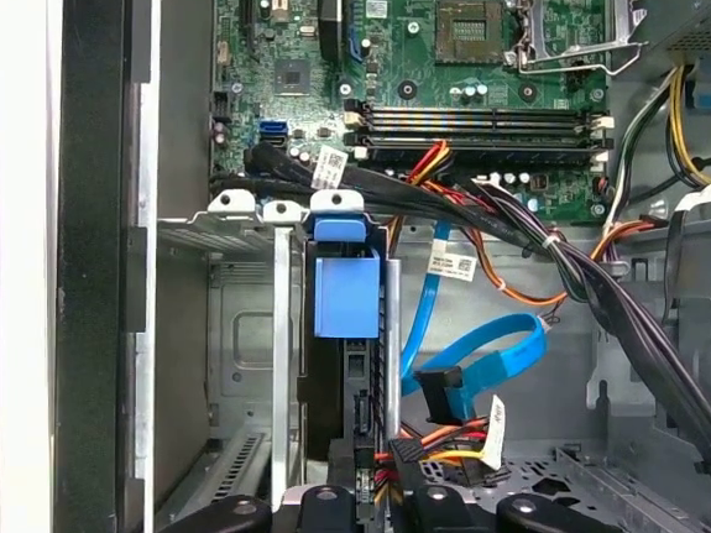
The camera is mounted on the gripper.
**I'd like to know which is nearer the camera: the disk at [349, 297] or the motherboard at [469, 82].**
disk

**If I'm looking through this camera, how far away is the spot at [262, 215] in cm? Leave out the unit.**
16.3

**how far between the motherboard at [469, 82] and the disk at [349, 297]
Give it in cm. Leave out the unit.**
20.6

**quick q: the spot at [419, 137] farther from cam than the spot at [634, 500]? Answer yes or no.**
Yes.

